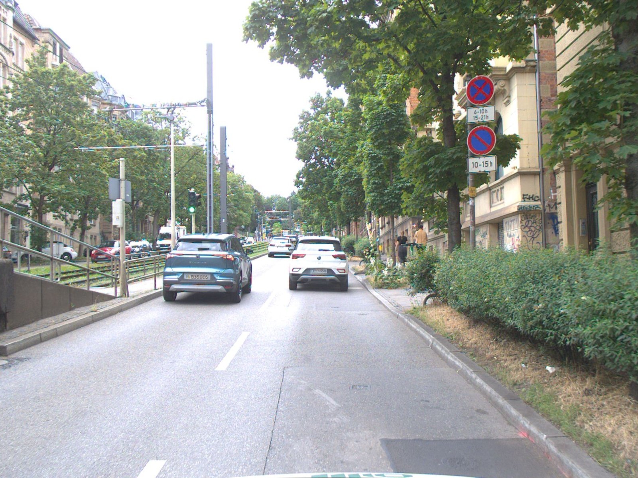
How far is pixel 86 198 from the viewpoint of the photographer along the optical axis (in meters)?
49.8

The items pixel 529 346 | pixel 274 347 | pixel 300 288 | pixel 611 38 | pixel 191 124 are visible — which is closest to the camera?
pixel 611 38

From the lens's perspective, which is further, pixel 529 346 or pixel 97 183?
pixel 97 183

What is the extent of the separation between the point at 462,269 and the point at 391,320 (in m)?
3.81

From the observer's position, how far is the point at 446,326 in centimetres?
952

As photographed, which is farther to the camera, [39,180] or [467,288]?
[39,180]

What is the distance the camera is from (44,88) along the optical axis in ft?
131

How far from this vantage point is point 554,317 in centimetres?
543

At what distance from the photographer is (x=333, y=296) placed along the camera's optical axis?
679 inches

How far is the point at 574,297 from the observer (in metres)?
4.90

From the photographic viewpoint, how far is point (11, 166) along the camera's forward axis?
38353 millimetres

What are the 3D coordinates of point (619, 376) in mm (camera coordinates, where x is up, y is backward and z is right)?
(-1117, -5457, 2561)

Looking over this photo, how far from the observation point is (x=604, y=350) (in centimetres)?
457

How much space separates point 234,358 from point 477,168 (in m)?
4.31

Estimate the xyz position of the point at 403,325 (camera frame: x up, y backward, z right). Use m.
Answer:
(-1.47, -11.44, 1.51)

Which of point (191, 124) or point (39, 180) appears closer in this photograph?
point (39, 180)

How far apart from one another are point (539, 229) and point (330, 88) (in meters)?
7.93

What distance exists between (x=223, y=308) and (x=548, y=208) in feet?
29.1

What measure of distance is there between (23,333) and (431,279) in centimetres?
683

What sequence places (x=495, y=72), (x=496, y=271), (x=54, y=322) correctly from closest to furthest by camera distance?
(x=496, y=271)
(x=54, y=322)
(x=495, y=72)

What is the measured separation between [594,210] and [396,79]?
4751 millimetres

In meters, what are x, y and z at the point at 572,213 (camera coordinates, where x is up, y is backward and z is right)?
(0.51, -13.41, 5.31)

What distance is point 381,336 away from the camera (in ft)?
33.1
